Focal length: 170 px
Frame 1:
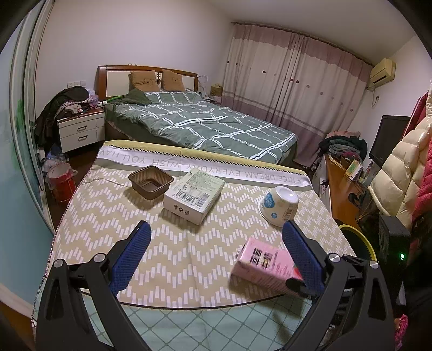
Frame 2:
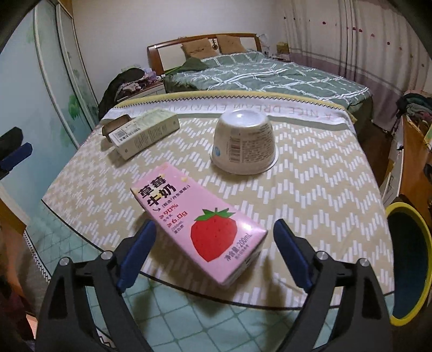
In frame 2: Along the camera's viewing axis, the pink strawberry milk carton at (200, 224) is 112 millimeters out.
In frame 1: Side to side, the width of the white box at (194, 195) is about 79 millimeters.
